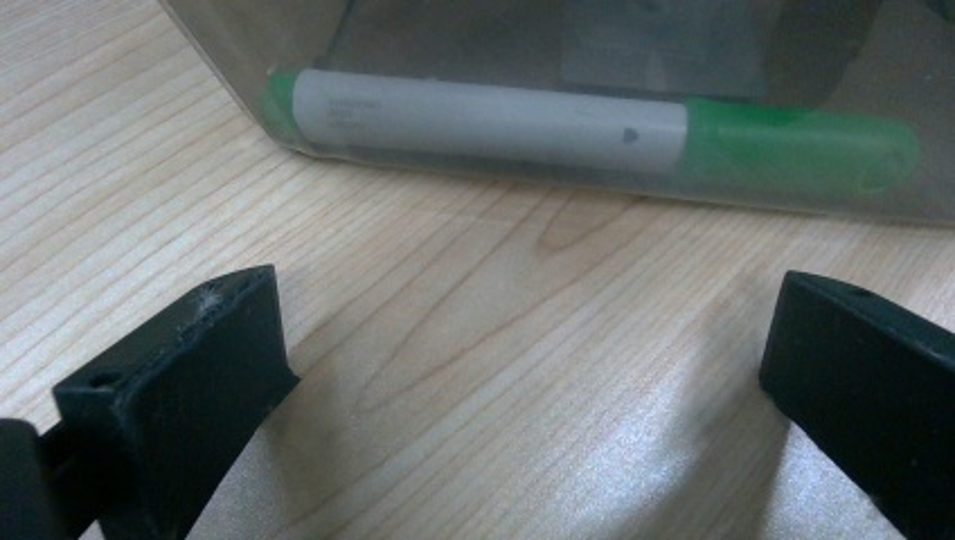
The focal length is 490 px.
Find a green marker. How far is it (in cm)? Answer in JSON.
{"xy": [701, 140], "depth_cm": 9.7}
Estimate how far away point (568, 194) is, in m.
0.116
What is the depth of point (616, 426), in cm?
9.4
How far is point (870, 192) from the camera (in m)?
0.102
